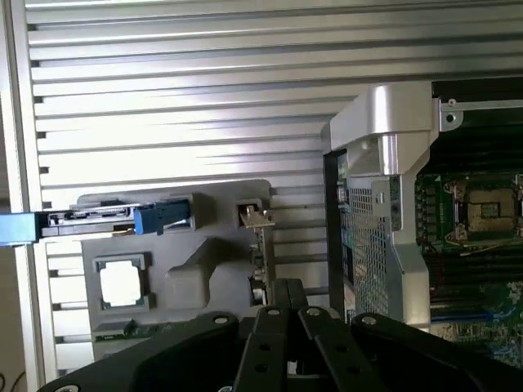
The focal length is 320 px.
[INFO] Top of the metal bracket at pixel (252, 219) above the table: 3.5 inches
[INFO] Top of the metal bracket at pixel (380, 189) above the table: 5.8 inches
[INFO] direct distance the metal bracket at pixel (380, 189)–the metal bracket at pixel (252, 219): 4.5 inches
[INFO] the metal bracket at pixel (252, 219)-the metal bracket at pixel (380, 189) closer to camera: The metal bracket at pixel (380, 189)
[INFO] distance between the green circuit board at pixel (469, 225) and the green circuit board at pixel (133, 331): 15.3 inches
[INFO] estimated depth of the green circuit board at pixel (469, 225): 13.8 inches
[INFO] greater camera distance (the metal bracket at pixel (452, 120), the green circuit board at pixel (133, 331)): The green circuit board
